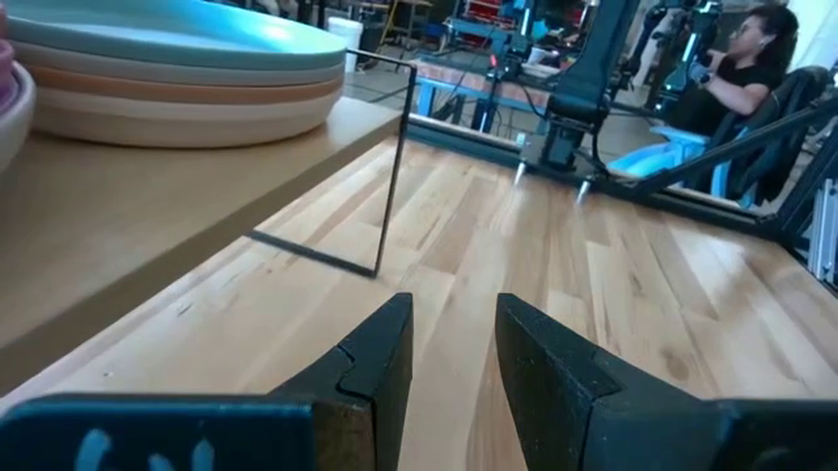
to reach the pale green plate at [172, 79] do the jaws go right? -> No
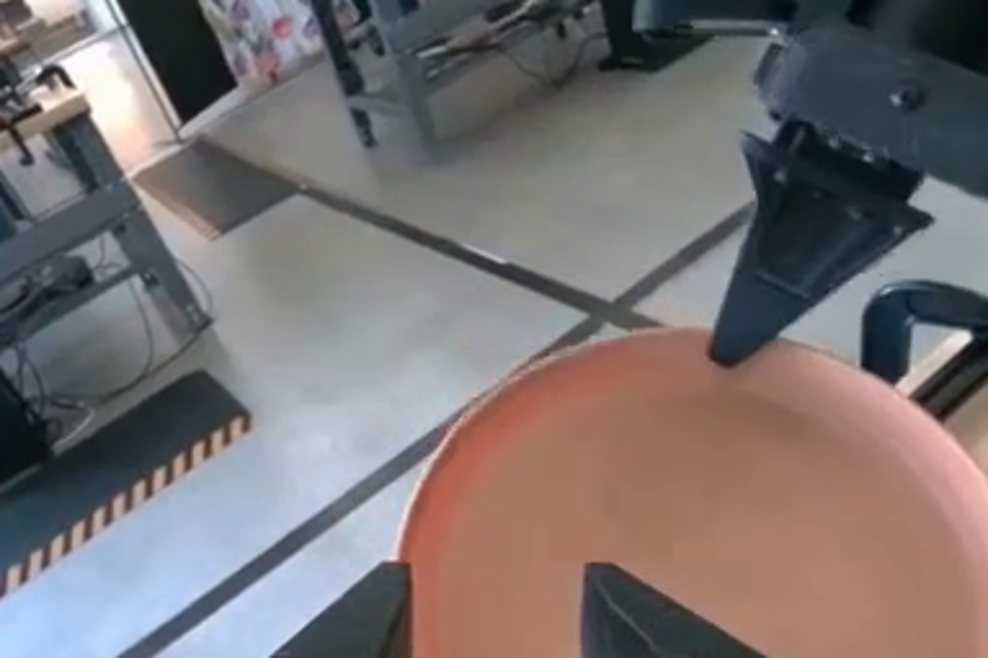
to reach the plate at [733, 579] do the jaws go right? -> Yes
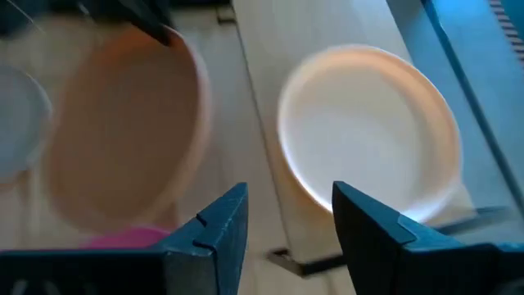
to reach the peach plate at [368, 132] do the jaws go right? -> Yes
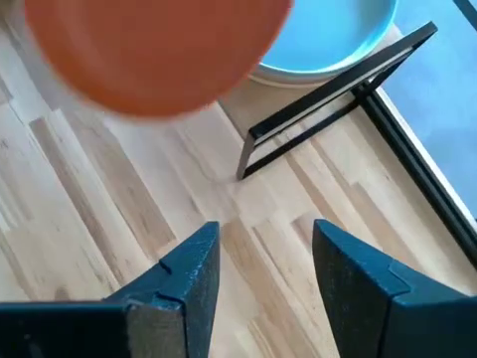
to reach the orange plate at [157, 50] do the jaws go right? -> No
